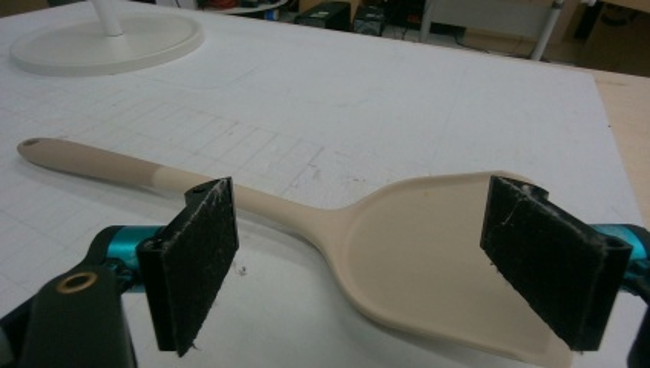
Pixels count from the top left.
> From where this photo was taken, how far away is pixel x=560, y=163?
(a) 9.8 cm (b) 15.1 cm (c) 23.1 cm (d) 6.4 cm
(c) 23.1 cm
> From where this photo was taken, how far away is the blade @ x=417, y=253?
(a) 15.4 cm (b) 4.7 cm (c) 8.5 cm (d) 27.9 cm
(a) 15.4 cm
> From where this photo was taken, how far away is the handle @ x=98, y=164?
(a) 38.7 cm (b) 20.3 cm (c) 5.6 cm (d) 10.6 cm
(b) 20.3 cm
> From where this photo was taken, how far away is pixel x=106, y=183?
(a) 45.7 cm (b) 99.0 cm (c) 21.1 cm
(c) 21.1 cm
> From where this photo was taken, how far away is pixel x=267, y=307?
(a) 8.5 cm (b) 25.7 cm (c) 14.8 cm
(c) 14.8 cm
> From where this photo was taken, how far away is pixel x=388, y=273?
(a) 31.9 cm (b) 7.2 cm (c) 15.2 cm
(c) 15.2 cm
